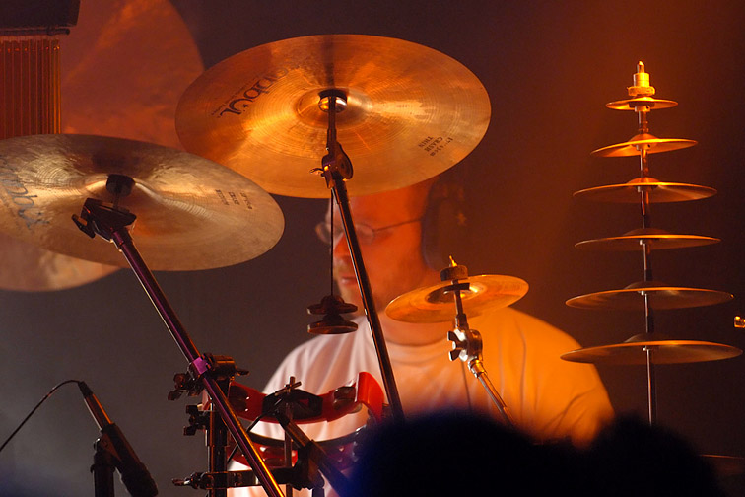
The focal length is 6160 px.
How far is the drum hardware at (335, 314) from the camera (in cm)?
845.0
